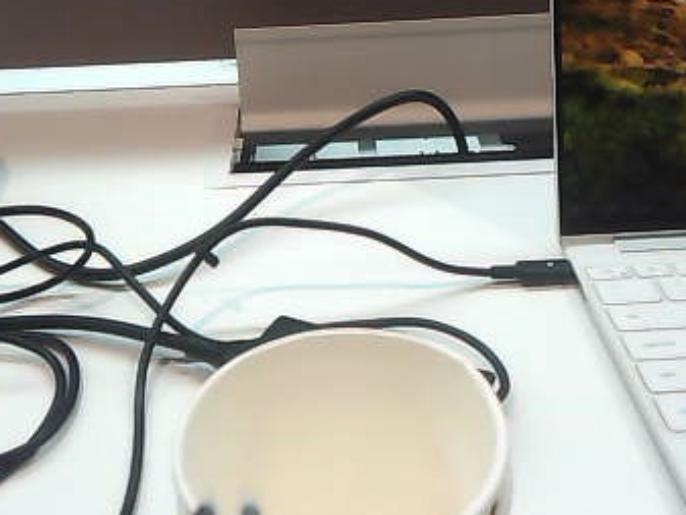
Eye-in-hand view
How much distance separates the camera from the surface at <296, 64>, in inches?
around 22.8 inches
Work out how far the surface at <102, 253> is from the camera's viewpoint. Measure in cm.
around 42.9 centimeters
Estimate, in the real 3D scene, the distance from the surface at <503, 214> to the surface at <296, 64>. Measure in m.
around 0.186 meters
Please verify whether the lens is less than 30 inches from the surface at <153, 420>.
yes
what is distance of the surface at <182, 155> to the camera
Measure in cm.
around 54.6 centimeters
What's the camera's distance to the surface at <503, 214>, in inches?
around 18.6 inches
